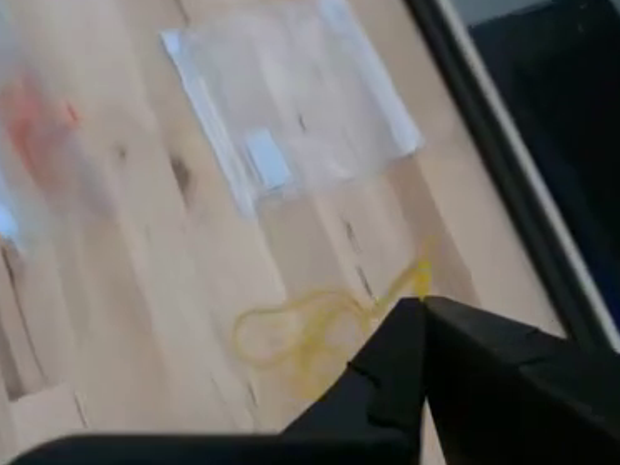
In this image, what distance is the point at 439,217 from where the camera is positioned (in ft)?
1.33

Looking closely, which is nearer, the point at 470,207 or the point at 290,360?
the point at 290,360

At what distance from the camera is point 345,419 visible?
0.06 metres

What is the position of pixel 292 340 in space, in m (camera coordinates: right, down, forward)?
(-0.011, 0.073, 0.366)

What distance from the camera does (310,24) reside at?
0.44 metres

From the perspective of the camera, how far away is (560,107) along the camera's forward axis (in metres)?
0.63

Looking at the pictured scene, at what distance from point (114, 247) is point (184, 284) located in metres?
0.05

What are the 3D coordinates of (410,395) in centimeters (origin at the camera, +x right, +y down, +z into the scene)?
(1.3, 2.0, 6.6)

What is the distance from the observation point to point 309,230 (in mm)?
390

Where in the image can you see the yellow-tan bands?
(327, 317)

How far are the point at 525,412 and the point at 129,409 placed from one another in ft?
1.06

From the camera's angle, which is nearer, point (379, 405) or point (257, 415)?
point (379, 405)

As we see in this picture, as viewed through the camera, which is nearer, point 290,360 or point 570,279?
point 290,360

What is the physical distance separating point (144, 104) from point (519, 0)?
51.35 inches

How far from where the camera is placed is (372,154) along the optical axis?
16.31 inches

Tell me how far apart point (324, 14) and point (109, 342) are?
300mm

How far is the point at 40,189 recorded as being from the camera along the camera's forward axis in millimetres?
378

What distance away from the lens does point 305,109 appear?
419 mm
